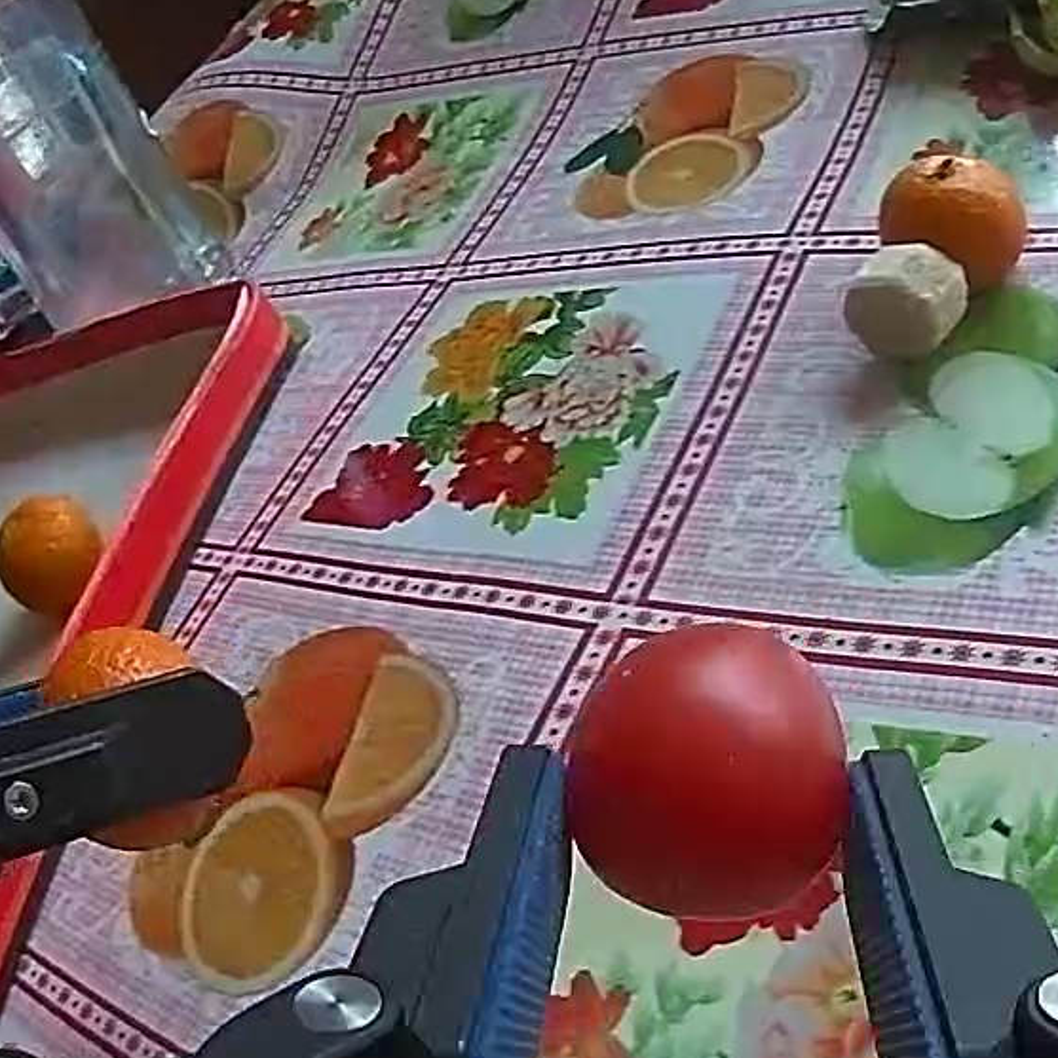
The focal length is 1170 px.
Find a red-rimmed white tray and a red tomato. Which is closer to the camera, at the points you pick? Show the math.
Red-rimmed white tray: pixel (133, 411), depth ≈ 37.2 cm
Red tomato: pixel (703, 796), depth ≈ 11.5 cm
Comparison: 11.5 < 37.2
Closer to the camera: red tomato
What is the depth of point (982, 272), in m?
0.26
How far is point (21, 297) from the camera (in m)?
0.42
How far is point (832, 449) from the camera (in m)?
0.25
